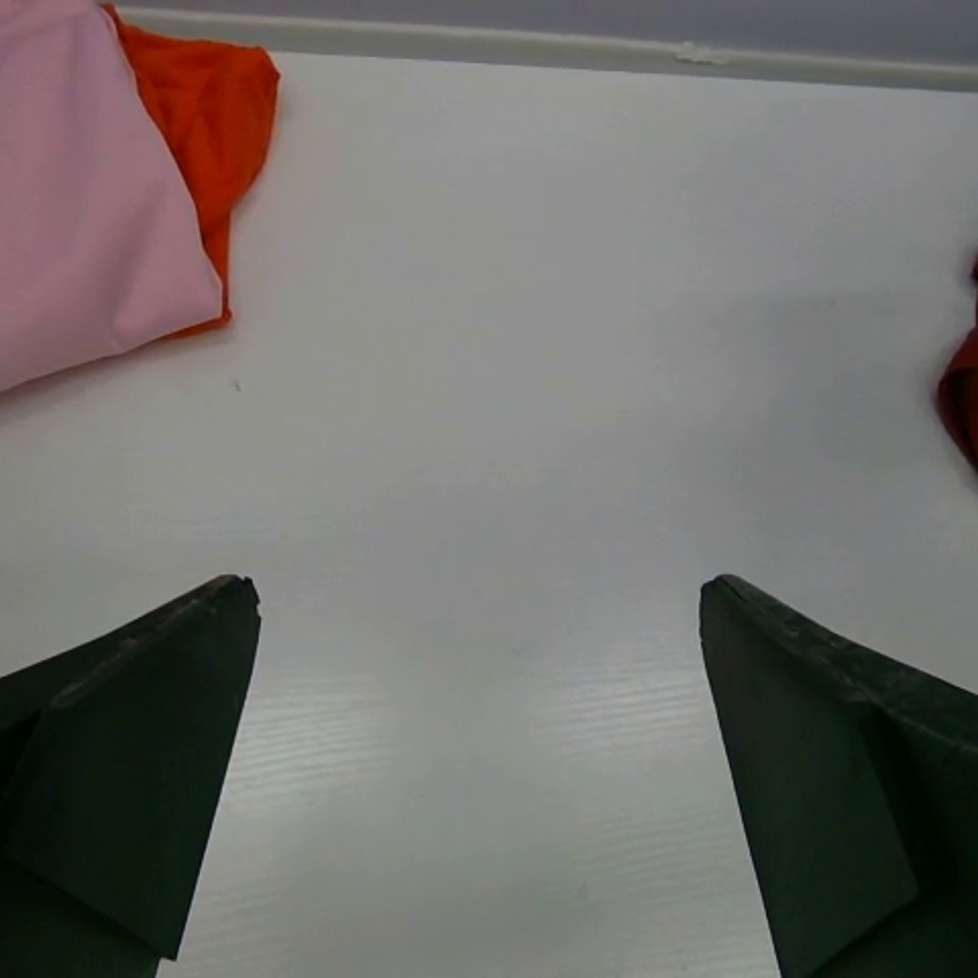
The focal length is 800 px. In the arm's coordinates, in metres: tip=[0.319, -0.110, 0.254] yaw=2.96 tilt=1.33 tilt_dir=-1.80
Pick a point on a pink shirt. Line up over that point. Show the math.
Pink shirt: pixel (27, 245)
Spot straight below the gripper: (414, 752)
Error right in the picture ≈ -0.189 m
Error up in the picture ≈ 0.212 m
Picture right, in the arm's axes = (cos(yaw), sin(yaw)) = (cos(2.96), sin(2.96)) = (-0.984, 0.181)
Picture up, in the arm's axes = (-sin(yaw), cos(yaw)) = (-0.181, -0.984)
Move = error right × picture right + error up × picture up = -0.189 × (-0.984, 0.181) + 0.212 × (-0.181, -0.984) = (0.148, -0.243) m
Goal = tip + move = (0.319, -0.110) + (0.148, -0.243) = (0.467, -0.353) m
Distance to move = √(0.148² + (-0.243)²) = 0.285 m
Lined up before the move (within 0.02 m)? 0.285 ≥ 0.02, so no
